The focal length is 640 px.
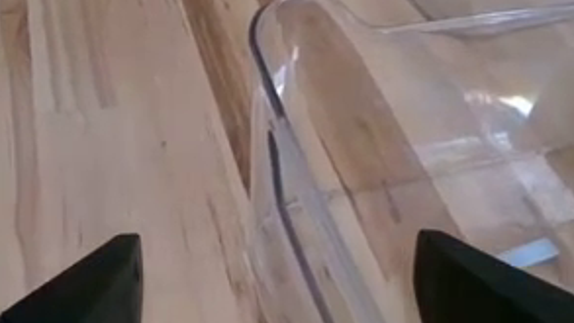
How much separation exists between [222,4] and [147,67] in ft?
0.233

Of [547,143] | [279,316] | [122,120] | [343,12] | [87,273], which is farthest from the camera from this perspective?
[343,12]

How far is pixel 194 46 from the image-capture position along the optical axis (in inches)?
13.53

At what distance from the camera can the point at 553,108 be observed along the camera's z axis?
1.156 feet

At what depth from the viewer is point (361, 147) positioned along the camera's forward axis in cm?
31.2

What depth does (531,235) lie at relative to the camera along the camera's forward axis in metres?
0.293

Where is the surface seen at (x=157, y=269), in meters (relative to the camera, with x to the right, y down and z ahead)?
(-0.052, 0.043, 0.251)

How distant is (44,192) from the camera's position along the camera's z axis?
26.5 centimetres

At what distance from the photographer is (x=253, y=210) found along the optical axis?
0.277m

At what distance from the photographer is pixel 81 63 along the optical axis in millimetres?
321

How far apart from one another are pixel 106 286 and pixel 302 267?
18.7 cm

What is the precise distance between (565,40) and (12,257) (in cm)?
33.4

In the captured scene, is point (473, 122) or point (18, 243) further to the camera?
point (473, 122)

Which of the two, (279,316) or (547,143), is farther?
(547,143)

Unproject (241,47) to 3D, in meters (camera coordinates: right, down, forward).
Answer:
(-0.025, -0.063, 0.349)

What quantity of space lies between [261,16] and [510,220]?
0.169 m

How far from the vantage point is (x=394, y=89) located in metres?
0.345

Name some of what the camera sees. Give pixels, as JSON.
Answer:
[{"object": "tall clear see-through plastic basket", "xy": [527, 190]}]
